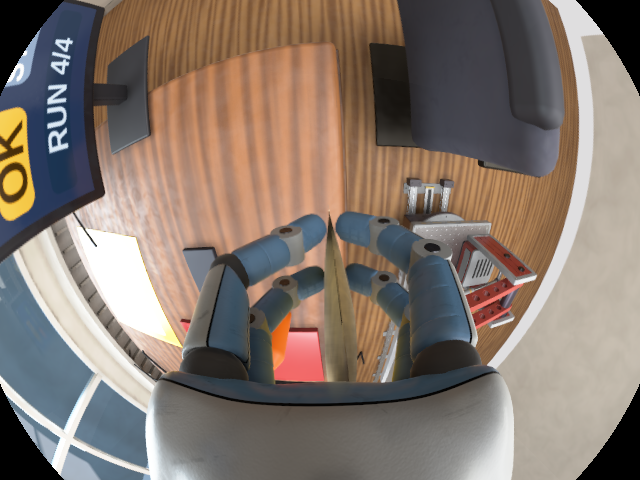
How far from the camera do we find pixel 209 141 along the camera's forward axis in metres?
0.33

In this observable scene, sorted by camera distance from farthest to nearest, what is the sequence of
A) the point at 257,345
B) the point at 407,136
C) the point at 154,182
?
the point at 407,136 → the point at 154,182 → the point at 257,345

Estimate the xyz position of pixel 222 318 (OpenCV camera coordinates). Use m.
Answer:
(-0.027, 0.022, 0.052)

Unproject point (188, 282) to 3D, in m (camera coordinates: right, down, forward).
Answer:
(-0.351, 0.114, 0.482)

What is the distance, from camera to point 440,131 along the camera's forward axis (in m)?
0.33

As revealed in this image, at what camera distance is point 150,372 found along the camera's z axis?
1.22 metres

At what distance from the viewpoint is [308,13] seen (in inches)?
25.38

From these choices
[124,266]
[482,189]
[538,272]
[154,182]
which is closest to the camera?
[154,182]

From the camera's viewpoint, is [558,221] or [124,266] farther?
[558,221]

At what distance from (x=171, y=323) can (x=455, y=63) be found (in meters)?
1.03

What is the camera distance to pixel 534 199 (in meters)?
1.04

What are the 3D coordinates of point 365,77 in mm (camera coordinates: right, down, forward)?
(229, -817, 827)

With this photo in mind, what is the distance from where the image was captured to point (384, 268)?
134.0 cm

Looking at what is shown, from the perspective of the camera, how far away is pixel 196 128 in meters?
0.31

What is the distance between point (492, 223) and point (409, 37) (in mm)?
1377

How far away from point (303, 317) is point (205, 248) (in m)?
0.29

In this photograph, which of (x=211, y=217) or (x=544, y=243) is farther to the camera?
(x=544, y=243)

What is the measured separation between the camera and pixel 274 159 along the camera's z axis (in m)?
0.34

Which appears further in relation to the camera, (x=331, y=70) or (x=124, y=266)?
(x=124, y=266)

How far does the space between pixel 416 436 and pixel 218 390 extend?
0.04 metres

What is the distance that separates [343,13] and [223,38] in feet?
2.17

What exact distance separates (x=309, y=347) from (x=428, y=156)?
1091mm

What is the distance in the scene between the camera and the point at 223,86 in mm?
279
